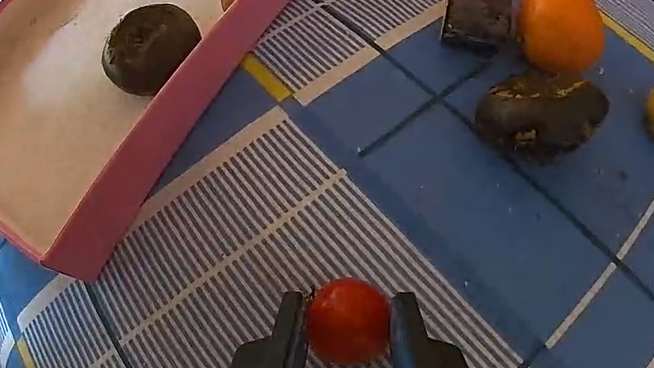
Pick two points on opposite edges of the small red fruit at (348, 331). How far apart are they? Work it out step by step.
Physical size ~ 2.7 cm
Endpoints: (348, 276), (348, 366)
Size in the image = 366 - 276 = 90 px
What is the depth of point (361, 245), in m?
0.15
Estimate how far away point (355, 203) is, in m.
0.16
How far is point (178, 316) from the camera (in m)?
0.14
